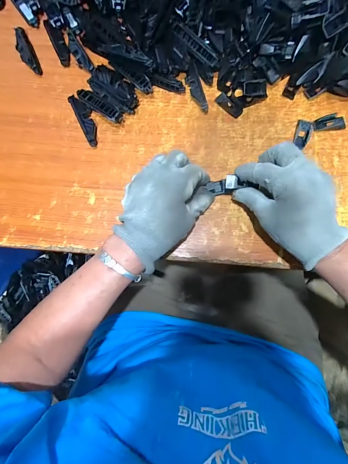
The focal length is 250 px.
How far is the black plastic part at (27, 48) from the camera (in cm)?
37.1
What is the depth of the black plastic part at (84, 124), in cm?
35.6
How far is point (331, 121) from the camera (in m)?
0.34
